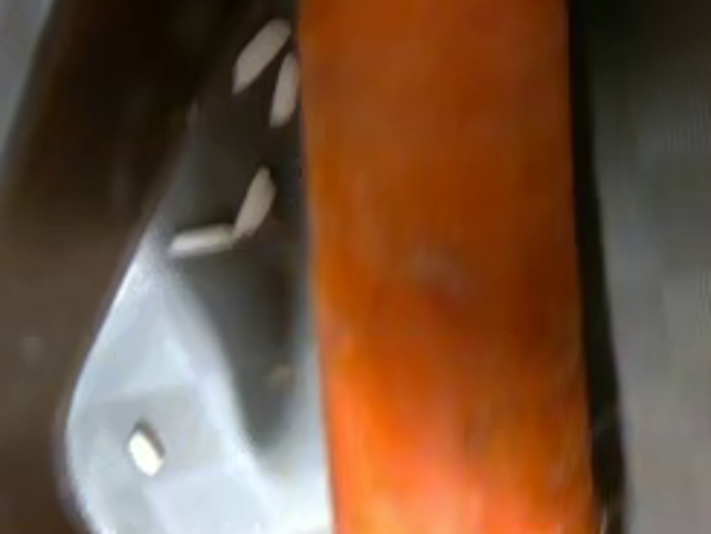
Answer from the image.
Along the viewing direction, how far away is the spot at pixel <578, 486>? No need to be exact.
Answer:
8 cm.
In this image, is the spot at pixel <42, 448> over 6 cm away from the camera?
Answer:
Yes.
the depth at the spot at pixel <262, 329>? No need to be exact.
Answer:
10 cm.
